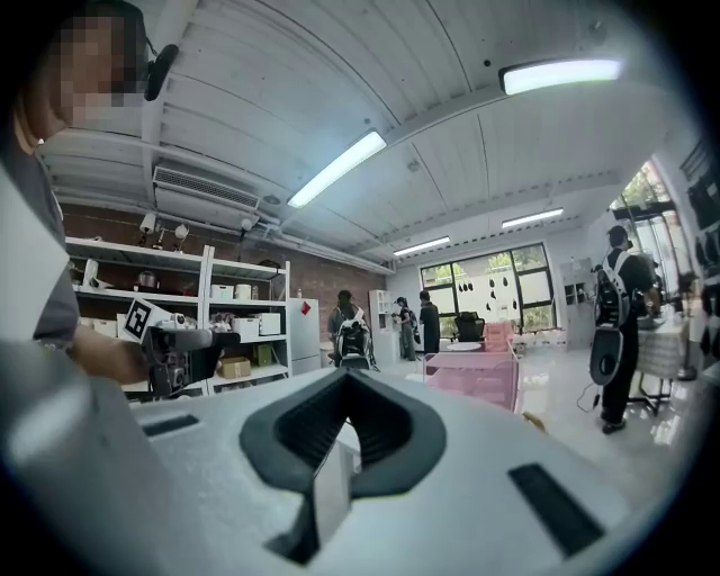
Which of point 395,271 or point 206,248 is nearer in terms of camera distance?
point 206,248

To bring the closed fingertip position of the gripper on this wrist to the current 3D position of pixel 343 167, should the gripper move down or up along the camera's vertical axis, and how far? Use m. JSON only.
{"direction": "up", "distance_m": 1.125}

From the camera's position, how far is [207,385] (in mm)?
1257

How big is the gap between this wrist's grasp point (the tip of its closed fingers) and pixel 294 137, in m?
2.002

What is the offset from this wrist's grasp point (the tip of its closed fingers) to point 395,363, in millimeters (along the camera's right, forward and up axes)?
(1058, 3909, -1868)

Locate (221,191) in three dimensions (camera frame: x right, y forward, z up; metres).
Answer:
(-1.530, 1.511, 1.110)

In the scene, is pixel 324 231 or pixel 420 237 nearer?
pixel 324 231

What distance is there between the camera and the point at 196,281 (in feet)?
5.818

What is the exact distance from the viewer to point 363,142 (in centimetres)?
108.3

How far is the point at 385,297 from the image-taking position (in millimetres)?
4834

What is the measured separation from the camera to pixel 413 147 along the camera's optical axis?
1.469 metres

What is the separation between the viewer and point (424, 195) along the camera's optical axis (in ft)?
7.427

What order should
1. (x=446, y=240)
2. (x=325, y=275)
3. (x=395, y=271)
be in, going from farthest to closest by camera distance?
(x=395, y=271) → (x=325, y=275) → (x=446, y=240)

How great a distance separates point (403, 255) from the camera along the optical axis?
16.266ft

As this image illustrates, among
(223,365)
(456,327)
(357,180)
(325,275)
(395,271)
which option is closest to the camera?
(223,365)

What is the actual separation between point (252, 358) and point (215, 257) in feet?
5.166

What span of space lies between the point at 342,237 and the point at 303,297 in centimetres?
153.4

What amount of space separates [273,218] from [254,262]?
769mm

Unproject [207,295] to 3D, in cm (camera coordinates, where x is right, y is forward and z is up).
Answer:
(-152.2, 145.2, -7.8)

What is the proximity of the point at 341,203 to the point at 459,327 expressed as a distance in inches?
122.48

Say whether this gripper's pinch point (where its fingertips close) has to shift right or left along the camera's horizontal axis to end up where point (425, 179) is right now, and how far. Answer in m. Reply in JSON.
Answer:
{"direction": "right", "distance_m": 0.966}

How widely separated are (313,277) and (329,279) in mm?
431

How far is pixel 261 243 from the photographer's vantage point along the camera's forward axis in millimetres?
2631

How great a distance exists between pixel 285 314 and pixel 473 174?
313.5 cm

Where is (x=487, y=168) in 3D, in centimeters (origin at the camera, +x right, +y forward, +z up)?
(172.5, 158.1, 154.3)

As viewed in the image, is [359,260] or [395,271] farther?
[395,271]

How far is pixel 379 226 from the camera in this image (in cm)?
319.1
